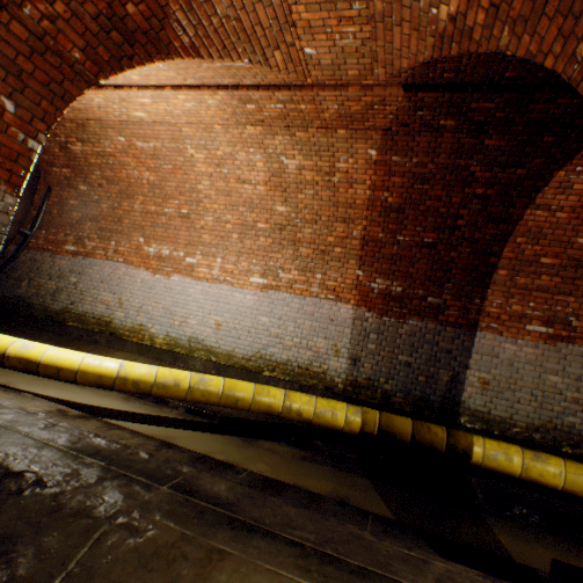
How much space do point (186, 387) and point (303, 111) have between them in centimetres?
427

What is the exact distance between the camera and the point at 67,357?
490cm

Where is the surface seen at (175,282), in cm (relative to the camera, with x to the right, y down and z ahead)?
(-253, -20, 808)

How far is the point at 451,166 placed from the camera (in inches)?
226

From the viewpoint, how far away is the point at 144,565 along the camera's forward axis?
171 centimetres

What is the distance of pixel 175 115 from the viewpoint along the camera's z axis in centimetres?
620

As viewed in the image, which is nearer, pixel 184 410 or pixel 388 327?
pixel 184 410

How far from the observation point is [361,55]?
4.26 metres

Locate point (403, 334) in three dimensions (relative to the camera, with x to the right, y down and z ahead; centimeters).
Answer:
(201, 77, 664)

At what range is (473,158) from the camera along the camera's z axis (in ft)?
18.1

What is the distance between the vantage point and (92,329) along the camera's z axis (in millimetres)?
8493

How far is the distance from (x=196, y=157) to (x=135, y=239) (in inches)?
102

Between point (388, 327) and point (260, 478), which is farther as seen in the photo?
point (388, 327)

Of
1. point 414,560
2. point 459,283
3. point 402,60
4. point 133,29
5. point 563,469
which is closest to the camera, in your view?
point 414,560

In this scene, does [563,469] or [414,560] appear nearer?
[414,560]

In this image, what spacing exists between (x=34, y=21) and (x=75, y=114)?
446cm

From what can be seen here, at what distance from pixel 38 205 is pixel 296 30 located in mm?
8340

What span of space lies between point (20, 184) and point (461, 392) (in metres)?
6.63

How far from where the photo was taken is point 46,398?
516 cm

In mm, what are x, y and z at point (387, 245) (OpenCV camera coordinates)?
(1750, -843, 6770)

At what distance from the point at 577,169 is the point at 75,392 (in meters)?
8.07

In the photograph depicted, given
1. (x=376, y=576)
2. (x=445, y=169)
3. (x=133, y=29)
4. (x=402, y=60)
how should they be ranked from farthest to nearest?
(x=445, y=169) → (x=402, y=60) → (x=133, y=29) → (x=376, y=576)

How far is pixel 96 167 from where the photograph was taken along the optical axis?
8259 mm
